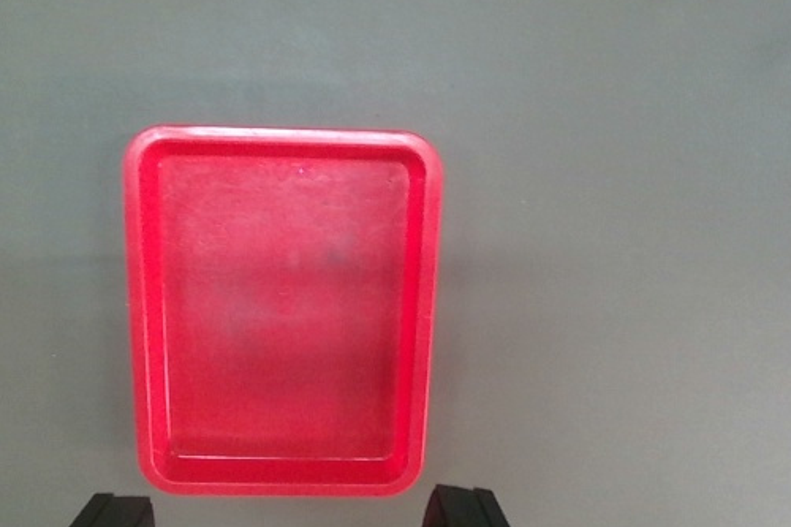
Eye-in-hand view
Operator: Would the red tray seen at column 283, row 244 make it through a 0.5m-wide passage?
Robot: Yes
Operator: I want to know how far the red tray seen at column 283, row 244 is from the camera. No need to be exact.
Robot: Somewhere near 55cm.
